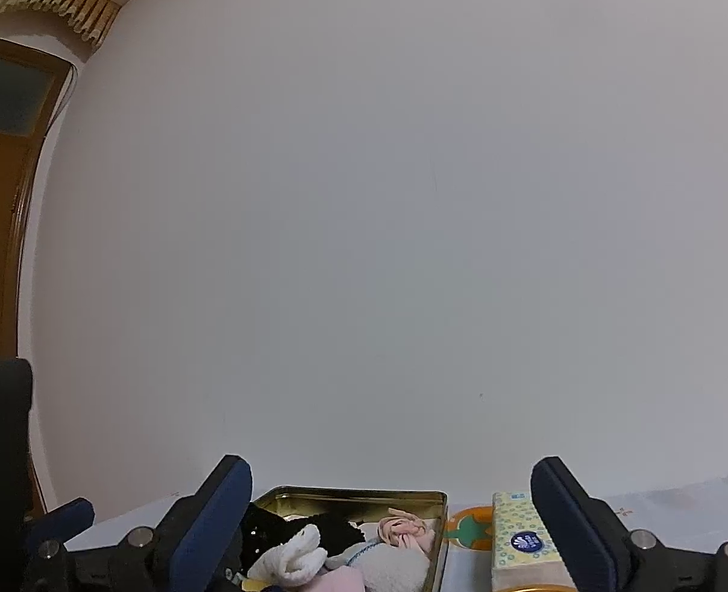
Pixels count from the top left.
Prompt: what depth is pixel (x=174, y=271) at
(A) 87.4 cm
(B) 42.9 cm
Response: B

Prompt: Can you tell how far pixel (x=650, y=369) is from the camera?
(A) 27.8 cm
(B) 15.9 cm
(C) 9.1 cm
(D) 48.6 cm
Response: A

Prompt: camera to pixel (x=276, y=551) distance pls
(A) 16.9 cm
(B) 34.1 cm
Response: A

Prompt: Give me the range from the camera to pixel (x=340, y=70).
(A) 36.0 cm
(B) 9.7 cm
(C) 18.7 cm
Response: A

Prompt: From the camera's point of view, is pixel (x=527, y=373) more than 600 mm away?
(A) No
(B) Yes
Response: A

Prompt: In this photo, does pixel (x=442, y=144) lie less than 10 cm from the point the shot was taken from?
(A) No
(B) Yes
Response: A

